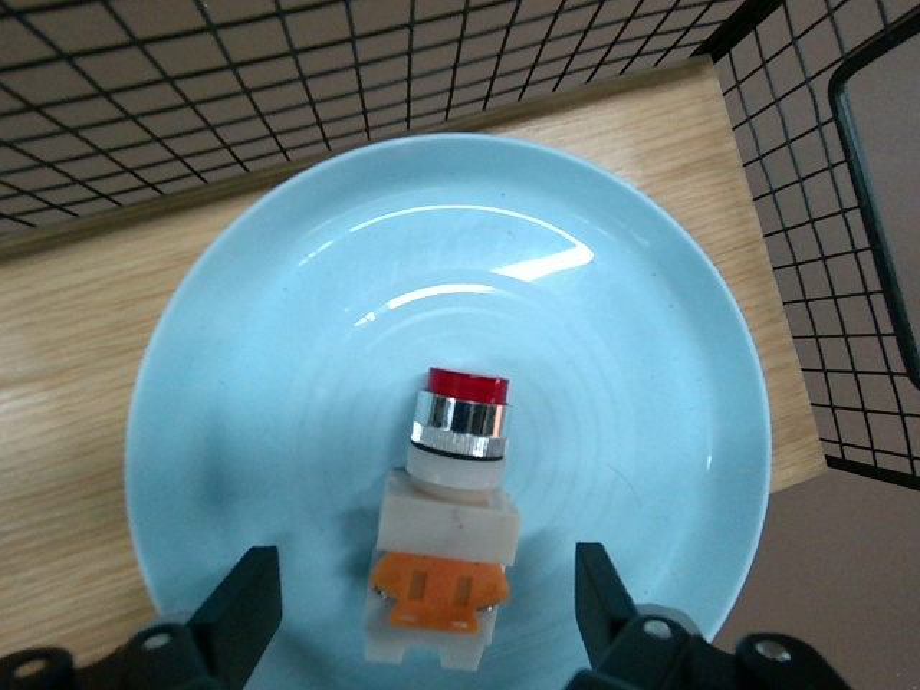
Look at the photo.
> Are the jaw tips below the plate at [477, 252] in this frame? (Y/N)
Y
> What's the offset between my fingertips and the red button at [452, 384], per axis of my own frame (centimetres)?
right by 0.7 centimetres / up by 5.5 centimetres / back by 1.3 centimetres
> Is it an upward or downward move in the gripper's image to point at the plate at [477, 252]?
up
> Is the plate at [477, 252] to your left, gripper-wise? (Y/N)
N
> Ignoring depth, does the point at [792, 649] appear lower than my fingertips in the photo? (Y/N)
Y
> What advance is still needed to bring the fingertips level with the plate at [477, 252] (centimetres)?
1.1 centimetres
